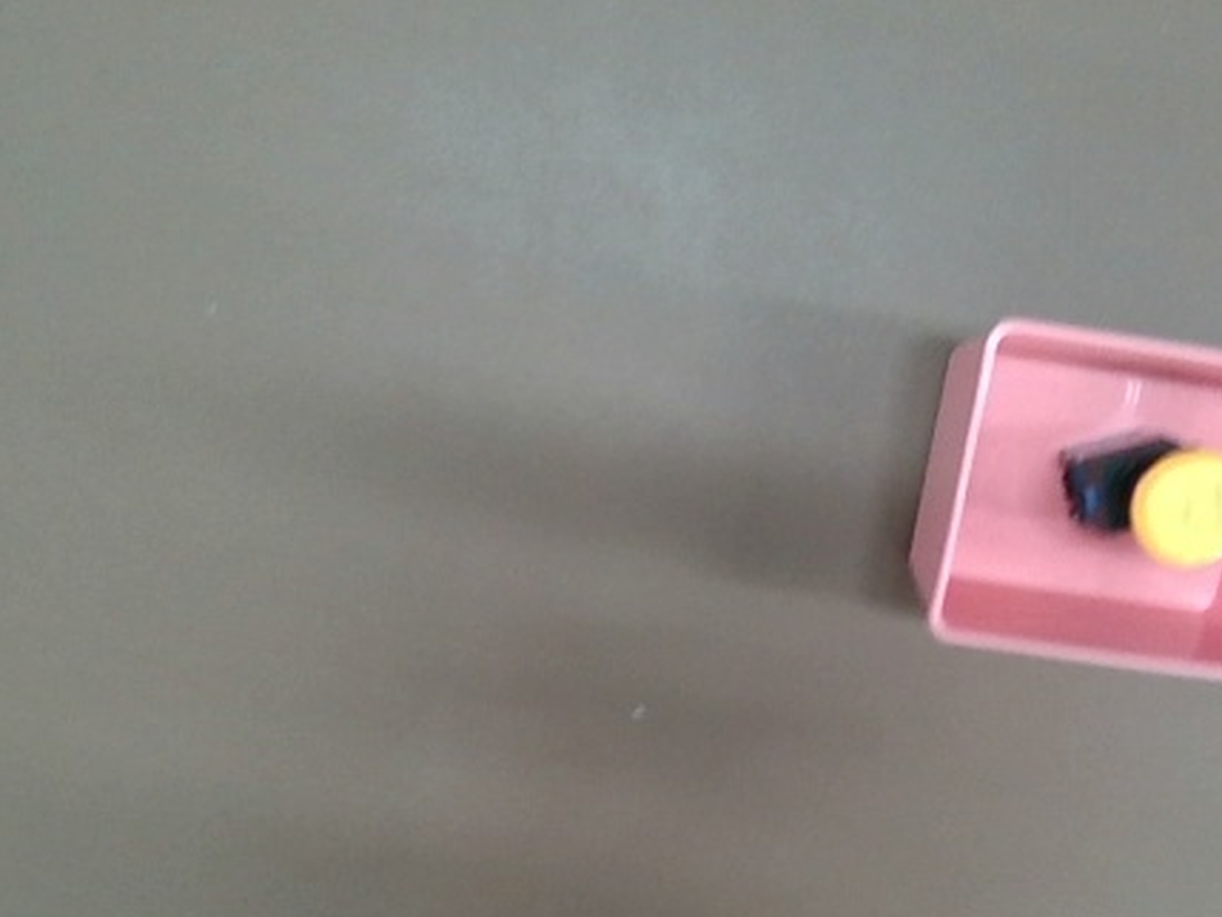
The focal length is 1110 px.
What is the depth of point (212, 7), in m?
0.389
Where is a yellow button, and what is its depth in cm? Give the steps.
Location: (1192, 496)
Endpoints: (1192, 451), (1192, 565)
Apparent size = 565 - 451 = 114 px
True size ≈ 3.7 cm
Distance = focal length · true size / apparent size = 1110 · 3.7 / 114 = 36.0 cm
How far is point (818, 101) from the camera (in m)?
0.399
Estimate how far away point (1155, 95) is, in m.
0.399
